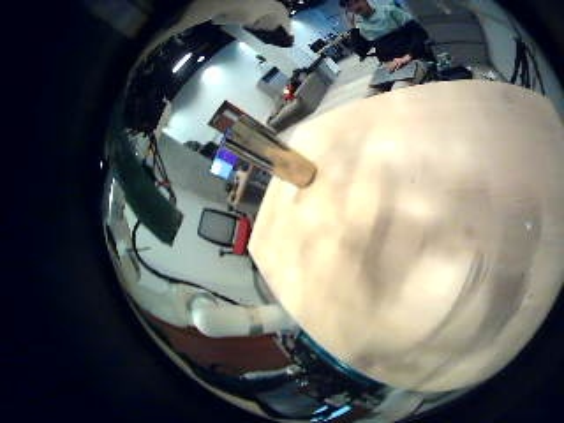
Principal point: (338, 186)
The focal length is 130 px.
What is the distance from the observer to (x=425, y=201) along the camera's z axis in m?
0.206

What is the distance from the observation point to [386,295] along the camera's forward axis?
0.583 ft

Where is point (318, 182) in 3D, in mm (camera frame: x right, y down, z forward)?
(-65, -12, 408)

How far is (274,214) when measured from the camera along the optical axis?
50.9 centimetres

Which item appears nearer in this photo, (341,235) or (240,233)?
(341,235)

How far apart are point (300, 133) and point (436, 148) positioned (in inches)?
25.34

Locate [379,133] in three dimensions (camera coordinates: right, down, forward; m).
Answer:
(0.110, -0.143, 0.333)

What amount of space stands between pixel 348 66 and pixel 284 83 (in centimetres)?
185.8

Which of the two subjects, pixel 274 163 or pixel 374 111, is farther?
pixel 374 111

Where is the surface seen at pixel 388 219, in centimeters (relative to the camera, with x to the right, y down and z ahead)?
(9.3, 6.3, 23.7)

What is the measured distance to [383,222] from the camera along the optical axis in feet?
0.788

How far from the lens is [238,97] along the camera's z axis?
2645 mm

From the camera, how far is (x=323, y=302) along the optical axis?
0.775 feet

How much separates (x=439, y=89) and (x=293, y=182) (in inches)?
20.52

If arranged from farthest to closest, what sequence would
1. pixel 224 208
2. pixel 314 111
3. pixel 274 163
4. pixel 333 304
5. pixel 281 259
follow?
1. pixel 314 111
2. pixel 224 208
3. pixel 281 259
4. pixel 274 163
5. pixel 333 304

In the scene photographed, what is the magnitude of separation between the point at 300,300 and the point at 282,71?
155.49 inches

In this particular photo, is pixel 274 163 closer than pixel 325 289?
No

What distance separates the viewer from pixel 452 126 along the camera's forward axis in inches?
8.39

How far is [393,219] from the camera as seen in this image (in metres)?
0.230

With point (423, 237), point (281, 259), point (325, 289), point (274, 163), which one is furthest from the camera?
point (281, 259)

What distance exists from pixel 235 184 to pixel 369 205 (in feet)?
5.266

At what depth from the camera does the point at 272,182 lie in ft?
2.112

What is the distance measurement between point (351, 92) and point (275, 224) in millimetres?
2370
